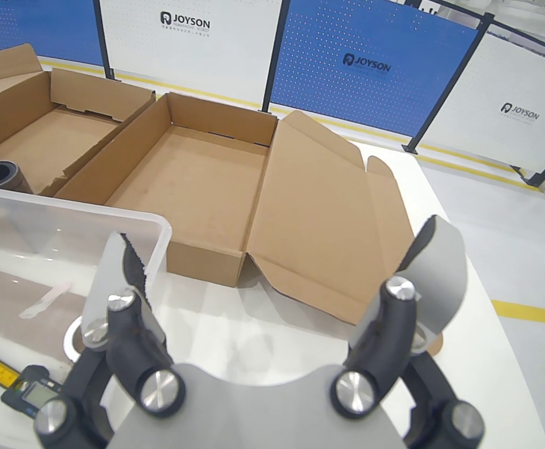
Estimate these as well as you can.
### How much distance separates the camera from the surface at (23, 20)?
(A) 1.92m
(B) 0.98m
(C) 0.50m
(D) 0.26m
A

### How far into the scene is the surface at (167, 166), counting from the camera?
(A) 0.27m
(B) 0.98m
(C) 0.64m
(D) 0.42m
D

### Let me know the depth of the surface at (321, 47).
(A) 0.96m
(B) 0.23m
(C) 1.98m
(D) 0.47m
C

